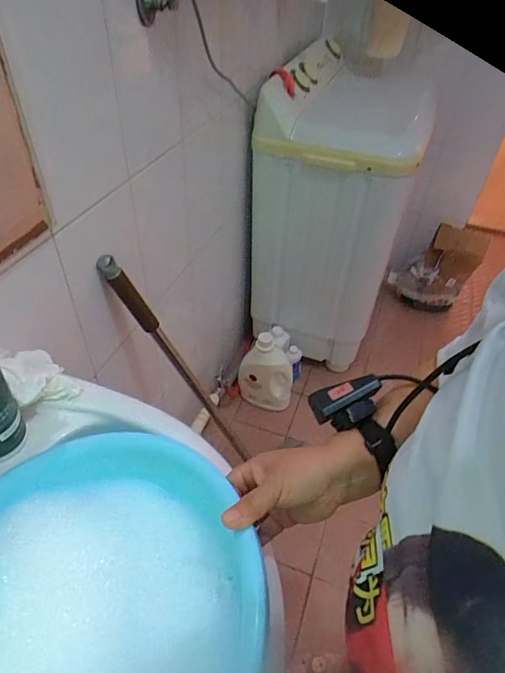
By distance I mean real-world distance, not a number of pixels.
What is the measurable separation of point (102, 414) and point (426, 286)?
1.591 meters

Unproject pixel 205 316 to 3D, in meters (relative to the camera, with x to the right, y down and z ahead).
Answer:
(-0.158, -0.068, 1.472)

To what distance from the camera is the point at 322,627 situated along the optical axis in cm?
109.0

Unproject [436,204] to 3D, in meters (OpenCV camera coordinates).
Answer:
(0.713, -0.513, 1.711)

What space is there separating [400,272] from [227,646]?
1.858 meters

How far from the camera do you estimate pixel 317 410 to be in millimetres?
436

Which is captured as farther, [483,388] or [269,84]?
[269,84]

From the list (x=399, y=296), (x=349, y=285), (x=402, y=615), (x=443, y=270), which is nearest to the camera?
(x=402, y=615)

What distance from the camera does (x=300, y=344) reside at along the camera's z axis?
167.5 centimetres

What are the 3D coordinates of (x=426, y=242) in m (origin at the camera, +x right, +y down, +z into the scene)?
(0.764, -0.410, 1.930)

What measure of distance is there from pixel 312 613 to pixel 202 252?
995mm

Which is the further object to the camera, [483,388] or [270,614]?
[270,614]

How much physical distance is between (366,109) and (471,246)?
0.848 m

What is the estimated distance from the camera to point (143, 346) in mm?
1108

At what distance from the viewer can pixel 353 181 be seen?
1103 millimetres

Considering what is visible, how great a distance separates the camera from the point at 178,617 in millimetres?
429

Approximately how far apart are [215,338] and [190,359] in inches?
4.49

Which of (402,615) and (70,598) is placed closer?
(402,615)

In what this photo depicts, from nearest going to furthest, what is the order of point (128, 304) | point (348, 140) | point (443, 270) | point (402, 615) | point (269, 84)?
point (402, 615) < point (128, 304) < point (269, 84) < point (348, 140) < point (443, 270)

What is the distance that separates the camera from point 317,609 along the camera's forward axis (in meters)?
1.117

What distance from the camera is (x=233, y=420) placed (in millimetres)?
1589

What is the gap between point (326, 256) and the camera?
1353 millimetres

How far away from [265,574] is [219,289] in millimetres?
1042
